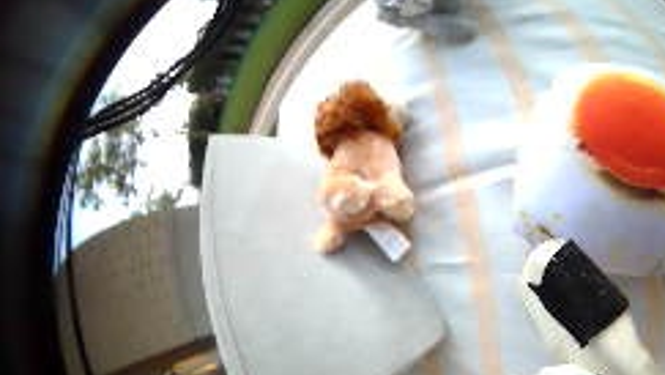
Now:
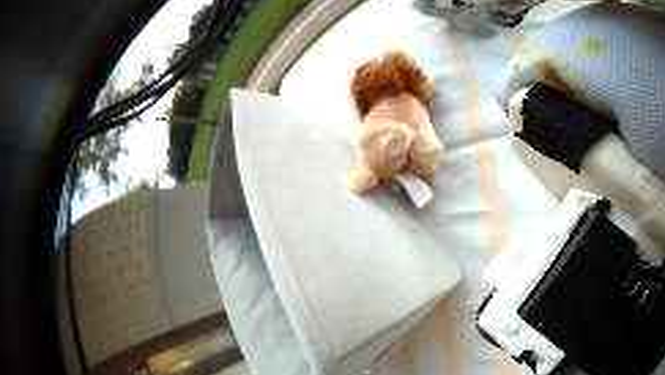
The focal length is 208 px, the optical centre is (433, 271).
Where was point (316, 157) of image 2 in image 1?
[283, 215]
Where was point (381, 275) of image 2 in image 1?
[340, 354]
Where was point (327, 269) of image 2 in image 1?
[280, 359]
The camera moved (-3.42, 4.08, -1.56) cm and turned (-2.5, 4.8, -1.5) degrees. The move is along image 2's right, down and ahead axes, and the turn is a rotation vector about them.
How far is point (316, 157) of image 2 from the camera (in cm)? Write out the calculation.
In image 1: (283, 215)
Lens distortion: too large to triangulate
Estimated depth ~ 14.7 cm
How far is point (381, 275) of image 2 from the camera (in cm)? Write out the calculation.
In image 1: (340, 354)
Lens distortion: too large to triangulate
Estimated depth ~ 12.5 cm
